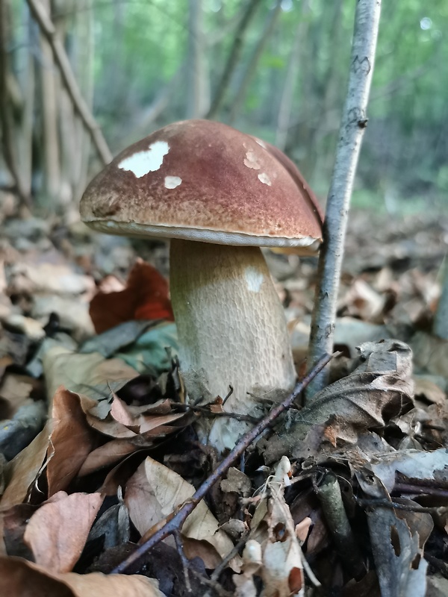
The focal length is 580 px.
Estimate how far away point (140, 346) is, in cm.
34.1
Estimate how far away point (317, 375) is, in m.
0.266
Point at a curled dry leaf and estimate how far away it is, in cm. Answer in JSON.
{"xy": [354, 401], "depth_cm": 23.7}
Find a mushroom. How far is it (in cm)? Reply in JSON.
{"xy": [215, 252], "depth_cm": 26.1}
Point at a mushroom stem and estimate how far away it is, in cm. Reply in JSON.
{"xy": [228, 330], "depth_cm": 26.5}
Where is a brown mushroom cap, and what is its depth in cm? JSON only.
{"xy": [204, 192], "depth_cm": 22.3}
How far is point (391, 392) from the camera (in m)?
0.237
